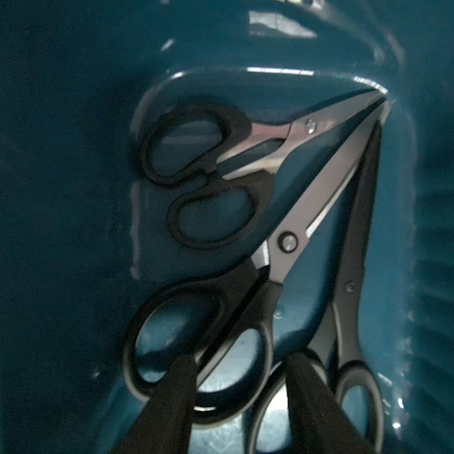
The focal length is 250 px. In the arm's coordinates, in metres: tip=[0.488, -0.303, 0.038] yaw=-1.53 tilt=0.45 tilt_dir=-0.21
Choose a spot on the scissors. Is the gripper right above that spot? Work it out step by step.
Scissors: pixel (243, 134)
Where the gripper would land: (243, 333)
Offset right in the picture ≈ 0.001 m
Offset up in the picture ≈ 0.088 m
Picture right, in the arm's axes = (cos(yaw), sin(yaw)) = (cos(-1.53), sin(-1.53)) = (0.041, -0.999)
Picture up, in the arm's axes = (-sin(yaw), cos(yaw)) = (0.999, 0.041)
Move = offset right * picture right + offset up * picture up = 0.001 * (0.041, -0.999) + 0.088 * (0.999, 0.041) = (0.088, 0.003) m
New position = tip + move = (0.488, -0.303) + (0.088, 0.003) = (0.576, -0.300) m
Length of the move = sqrt(0.088^2 + 0.003^2) = 0.088 m
Lined up (within 0.02 m)? 0.088 >= 0.02, so no
